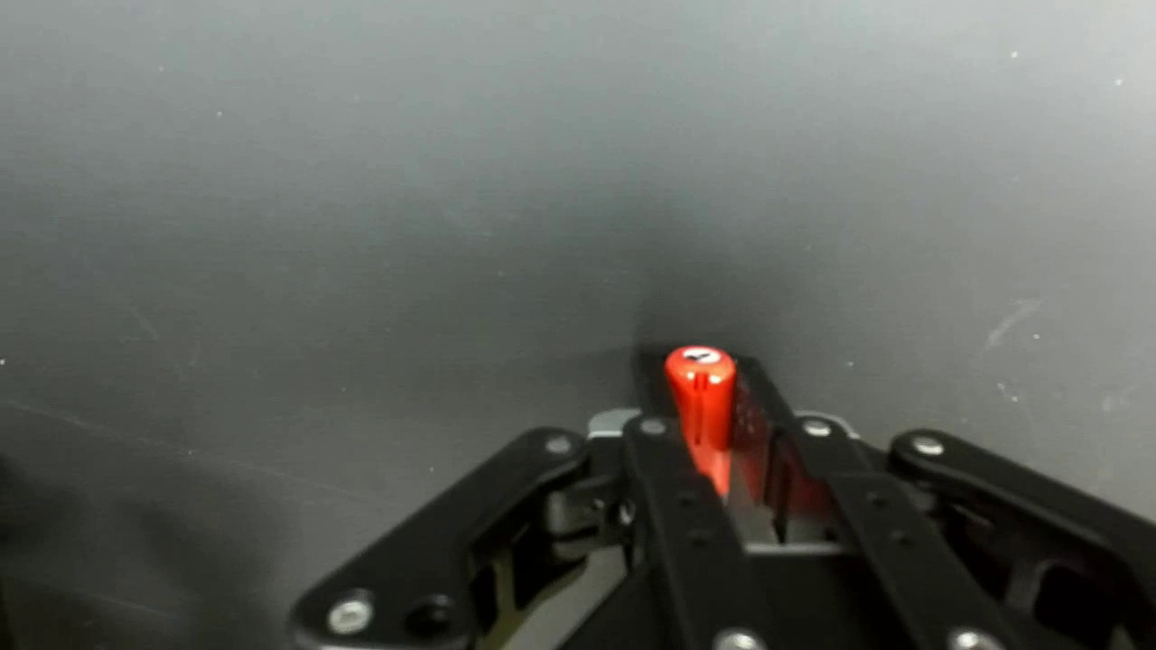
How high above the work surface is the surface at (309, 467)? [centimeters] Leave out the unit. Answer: 0.0
